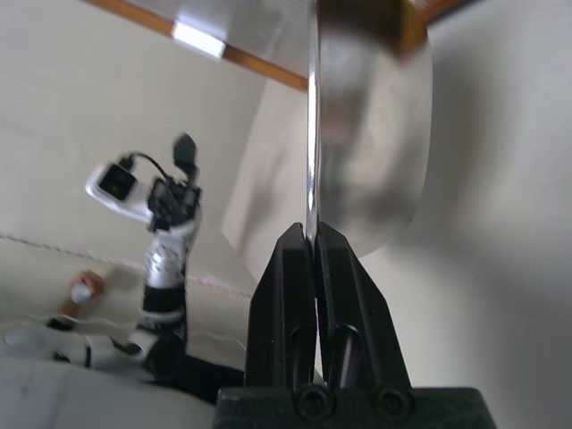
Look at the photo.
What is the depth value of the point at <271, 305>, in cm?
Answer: 7.4 cm
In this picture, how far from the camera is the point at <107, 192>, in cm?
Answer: 43.8 cm
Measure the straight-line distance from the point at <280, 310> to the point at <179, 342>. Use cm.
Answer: 51.4 cm
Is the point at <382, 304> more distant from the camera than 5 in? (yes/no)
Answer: no
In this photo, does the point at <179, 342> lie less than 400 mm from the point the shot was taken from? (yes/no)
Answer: no
